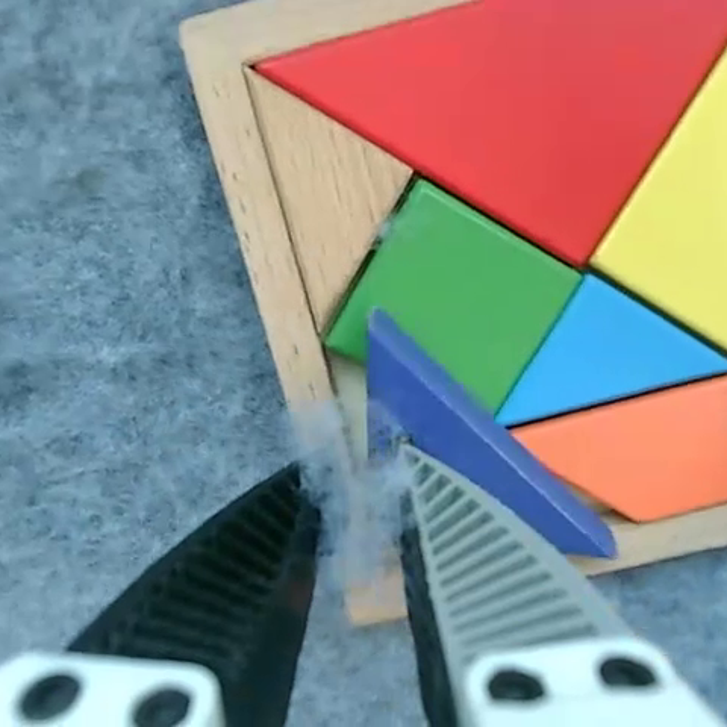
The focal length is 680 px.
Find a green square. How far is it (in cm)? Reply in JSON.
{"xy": [479, 296], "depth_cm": 12.6}
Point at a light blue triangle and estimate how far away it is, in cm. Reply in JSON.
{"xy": [609, 349], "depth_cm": 12.8}
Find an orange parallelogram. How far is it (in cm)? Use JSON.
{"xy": [721, 439], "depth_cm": 13.1}
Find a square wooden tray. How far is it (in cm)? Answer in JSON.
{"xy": [309, 190], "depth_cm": 12.3}
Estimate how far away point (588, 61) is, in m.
0.119
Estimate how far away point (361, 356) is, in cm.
12.9
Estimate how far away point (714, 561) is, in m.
0.147
